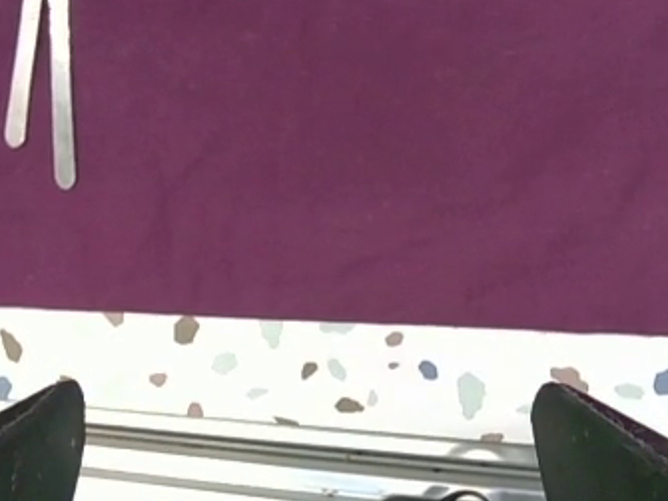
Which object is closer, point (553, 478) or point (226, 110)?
point (553, 478)

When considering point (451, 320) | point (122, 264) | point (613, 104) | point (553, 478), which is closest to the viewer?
point (553, 478)

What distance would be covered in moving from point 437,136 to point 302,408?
0.464 ft

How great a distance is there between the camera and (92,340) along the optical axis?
0.394m

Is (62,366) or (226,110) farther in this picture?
(62,366)

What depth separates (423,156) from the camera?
337 mm

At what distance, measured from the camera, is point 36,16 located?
36.8 centimetres

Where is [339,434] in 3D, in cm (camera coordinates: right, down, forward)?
(0.3, 8.8, 37.0)

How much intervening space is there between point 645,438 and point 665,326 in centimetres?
23.5

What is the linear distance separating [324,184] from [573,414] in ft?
0.768

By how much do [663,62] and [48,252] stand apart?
0.290m

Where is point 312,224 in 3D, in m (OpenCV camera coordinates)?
(-0.010, -0.011, 0.354)

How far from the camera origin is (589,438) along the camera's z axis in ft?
0.387

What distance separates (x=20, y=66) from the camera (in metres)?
0.375

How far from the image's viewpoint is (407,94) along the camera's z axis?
33.4 centimetres

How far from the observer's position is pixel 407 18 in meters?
0.329

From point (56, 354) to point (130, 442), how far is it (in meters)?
0.059

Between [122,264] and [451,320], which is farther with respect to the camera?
[122,264]

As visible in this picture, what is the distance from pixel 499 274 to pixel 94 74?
0.205m

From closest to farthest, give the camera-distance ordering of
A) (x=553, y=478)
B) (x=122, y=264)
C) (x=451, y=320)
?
(x=553, y=478) < (x=451, y=320) < (x=122, y=264)

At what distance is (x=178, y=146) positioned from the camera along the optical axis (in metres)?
0.363

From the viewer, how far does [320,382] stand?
1.206 feet

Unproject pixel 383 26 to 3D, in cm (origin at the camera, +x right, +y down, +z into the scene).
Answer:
(2.0, -9.2, 33.2)
